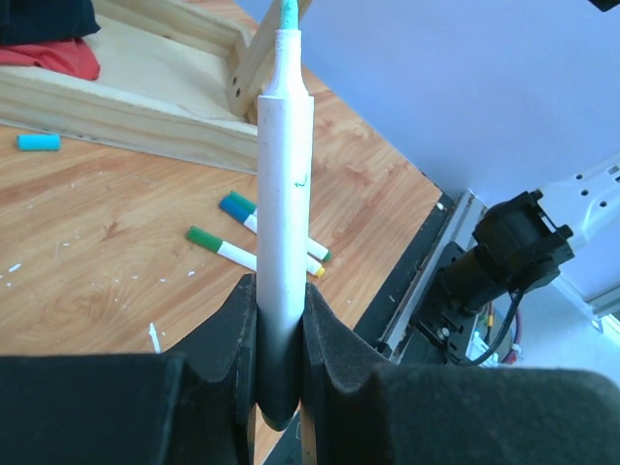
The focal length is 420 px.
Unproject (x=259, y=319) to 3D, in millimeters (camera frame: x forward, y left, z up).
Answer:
(107, 13, -22)

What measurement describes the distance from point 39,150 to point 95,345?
0.578 ft

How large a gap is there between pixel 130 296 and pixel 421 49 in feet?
2.07

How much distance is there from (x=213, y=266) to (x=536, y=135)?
585 millimetres

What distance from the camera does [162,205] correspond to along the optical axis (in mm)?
370

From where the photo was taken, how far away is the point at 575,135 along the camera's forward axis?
2.191 feet

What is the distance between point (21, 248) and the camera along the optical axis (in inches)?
10.89

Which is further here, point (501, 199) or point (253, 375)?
point (501, 199)

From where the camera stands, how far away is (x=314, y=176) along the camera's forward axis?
0.53 meters

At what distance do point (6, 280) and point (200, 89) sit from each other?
325 mm

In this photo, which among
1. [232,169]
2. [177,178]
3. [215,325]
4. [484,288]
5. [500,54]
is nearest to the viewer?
[215,325]

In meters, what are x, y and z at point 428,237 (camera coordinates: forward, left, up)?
(0.608, -0.167, -0.007)

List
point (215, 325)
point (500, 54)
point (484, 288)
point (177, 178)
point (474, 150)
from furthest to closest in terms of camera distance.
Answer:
point (474, 150) > point (500, 54) > point (484, 288) > point (177, 178) > point (215, 325)

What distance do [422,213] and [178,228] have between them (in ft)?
1.28

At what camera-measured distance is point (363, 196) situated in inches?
22.41

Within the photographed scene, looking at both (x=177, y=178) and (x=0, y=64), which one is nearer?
(x=0, y=64)

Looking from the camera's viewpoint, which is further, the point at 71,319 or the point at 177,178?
the point at 177,178

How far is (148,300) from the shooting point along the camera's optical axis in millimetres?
306

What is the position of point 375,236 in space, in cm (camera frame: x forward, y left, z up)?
(52.7, -8.0, -0.5)

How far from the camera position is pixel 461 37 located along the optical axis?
681mm

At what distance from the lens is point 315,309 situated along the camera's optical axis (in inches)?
4.32

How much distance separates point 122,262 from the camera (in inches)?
12.33

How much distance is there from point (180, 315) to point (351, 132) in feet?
1.48
